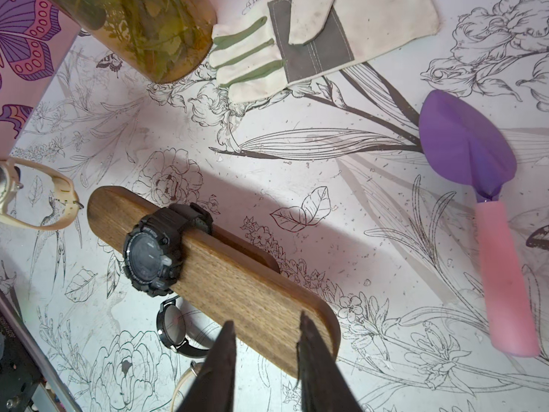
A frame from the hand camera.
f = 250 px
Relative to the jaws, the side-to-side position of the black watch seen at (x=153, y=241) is 3.5 in to the left.
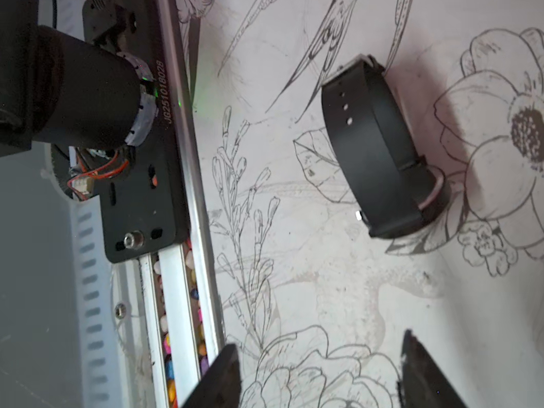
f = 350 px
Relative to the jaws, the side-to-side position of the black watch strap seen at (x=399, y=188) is 1.1 in to the right.
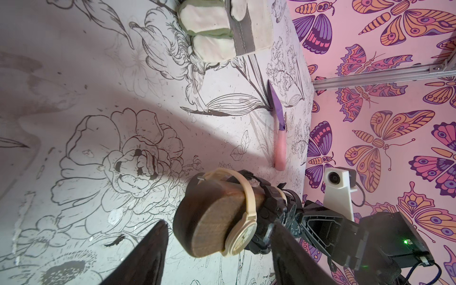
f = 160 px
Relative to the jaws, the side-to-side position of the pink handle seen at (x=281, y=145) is 5.9 in to the right.
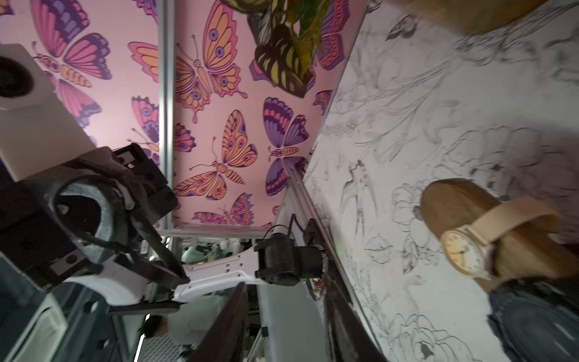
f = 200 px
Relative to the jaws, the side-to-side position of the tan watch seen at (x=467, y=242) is 5.1 in to the right.
